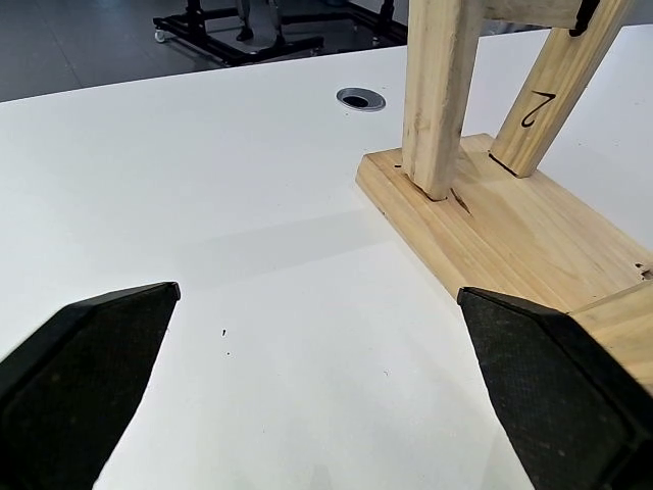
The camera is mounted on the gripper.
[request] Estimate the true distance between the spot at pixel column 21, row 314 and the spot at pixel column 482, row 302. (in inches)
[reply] 8.8 inches
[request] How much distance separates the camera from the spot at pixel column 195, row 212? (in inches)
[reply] 9.0 inches
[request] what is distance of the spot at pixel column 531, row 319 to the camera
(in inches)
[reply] 2.6 inches
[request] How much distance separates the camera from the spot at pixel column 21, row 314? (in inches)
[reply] 6.5 inches
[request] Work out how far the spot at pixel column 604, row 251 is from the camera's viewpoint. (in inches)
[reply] 8.5 inches
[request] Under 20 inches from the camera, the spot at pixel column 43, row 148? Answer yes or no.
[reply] yes
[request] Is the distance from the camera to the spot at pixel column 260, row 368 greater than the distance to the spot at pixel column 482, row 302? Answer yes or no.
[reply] yes
